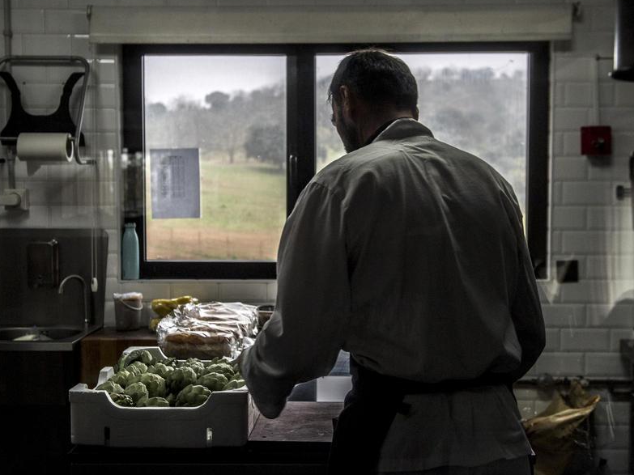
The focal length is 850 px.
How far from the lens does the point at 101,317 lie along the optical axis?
398cm

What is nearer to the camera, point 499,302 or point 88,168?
point 499,302

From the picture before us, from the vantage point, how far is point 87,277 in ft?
12.8

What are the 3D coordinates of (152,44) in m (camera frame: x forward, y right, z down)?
(3.96, -0.77, -0.90)

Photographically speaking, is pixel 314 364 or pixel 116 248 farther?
pixel 116 248

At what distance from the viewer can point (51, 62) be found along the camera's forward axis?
153 inches

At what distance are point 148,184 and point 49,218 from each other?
1.57 ft

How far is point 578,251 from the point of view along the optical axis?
3882mm

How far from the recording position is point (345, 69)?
204 cm

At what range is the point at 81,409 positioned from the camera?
6.70 feet

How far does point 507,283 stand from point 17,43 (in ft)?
9.38

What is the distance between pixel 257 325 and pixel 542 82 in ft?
5.72

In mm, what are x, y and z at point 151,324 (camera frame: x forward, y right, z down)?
(3648, -710, 376)

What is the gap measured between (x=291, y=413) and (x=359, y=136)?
0.77 m

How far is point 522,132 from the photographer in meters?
3.93

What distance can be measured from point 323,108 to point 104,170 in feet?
3.48

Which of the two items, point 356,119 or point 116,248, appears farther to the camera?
point 116,248

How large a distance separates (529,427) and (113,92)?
93.5 inches

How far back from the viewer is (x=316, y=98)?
3.95 metres

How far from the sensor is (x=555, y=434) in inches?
138

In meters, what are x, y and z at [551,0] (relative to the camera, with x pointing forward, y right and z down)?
(3.81, 1.06, -1.07)
